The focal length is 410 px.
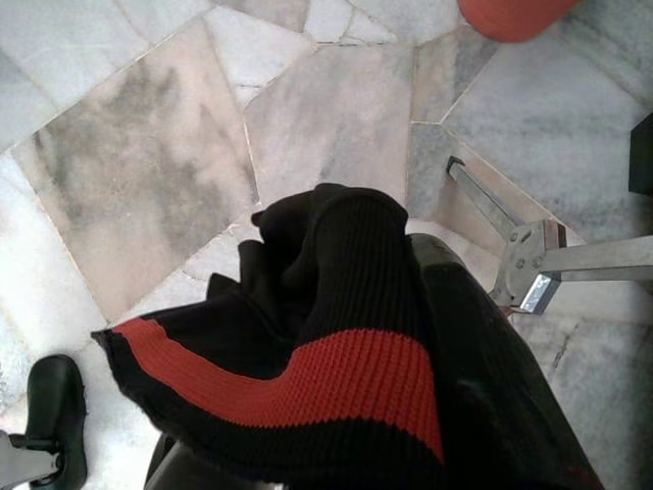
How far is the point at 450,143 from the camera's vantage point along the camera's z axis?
0.693 meters

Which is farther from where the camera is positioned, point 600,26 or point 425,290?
point 600,26

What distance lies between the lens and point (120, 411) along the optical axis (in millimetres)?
592

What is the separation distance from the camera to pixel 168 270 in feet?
2.048

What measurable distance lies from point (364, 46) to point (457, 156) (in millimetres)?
244

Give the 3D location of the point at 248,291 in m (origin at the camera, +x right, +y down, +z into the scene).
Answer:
(-0.025, 0.016, 0.129)

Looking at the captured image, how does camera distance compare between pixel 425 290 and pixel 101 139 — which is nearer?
pixel 425 290

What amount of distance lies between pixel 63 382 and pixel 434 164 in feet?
2.111

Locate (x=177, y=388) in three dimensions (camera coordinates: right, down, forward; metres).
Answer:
(-0.028, 0.027, 0.074)

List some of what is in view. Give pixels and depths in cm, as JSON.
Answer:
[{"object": "black-red garment", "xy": [307, 369], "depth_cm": 6.1}]

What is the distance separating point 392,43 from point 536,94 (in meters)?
0.271

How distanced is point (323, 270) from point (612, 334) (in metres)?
0.798

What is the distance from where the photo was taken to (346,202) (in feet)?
0.268

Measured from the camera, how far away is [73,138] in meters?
0.628

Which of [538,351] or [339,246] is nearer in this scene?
[339,246]

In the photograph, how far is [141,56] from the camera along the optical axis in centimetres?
65.2

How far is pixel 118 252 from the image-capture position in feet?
2.031

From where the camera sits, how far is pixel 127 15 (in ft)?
2.153
